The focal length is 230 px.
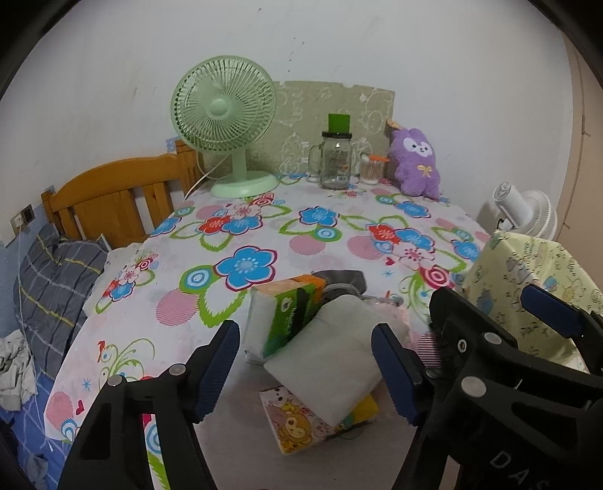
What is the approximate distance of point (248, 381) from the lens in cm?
17.6

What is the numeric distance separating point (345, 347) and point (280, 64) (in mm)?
683

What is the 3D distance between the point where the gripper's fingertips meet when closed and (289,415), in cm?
6.8

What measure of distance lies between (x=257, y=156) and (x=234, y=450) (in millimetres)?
681

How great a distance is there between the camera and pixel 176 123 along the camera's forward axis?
36.4 centimetres

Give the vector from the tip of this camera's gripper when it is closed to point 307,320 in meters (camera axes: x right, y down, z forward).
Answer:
(0.003, 0.014, 0.064)

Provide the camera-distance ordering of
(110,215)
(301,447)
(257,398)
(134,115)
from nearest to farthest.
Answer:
(301,447), (257,398), (134,115), (110,215)

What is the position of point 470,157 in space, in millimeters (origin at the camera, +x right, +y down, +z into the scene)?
(588, -375, 600)

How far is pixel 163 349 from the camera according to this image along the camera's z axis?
0.193 meters

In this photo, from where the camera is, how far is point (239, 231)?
377mm

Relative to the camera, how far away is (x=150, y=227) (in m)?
0.723

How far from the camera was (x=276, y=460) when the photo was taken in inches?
4.79

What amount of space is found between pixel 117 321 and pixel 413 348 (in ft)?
1.112

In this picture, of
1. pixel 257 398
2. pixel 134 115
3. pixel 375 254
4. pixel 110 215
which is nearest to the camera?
pixel 257 398

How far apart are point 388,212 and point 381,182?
0.224 metres

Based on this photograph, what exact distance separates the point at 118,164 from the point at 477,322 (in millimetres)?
917

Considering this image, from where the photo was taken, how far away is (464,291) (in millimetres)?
245

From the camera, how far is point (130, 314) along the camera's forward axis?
8.78 inches

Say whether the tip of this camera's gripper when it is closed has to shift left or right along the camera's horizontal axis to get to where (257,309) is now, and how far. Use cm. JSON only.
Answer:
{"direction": "left", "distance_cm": 3.1}

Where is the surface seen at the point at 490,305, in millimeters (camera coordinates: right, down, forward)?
(203, 45, 189)

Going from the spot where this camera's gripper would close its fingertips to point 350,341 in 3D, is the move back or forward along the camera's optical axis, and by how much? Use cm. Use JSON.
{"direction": "forward", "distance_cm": 2.2}

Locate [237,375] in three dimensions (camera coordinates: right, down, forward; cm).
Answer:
(-5.8, 9.7, 18.0)

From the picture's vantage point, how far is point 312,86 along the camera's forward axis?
504mm

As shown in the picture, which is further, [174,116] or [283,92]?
[283,92]

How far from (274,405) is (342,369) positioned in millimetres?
54

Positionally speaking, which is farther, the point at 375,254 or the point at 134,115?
the point at 134,115

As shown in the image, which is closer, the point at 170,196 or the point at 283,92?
the point at 283,92
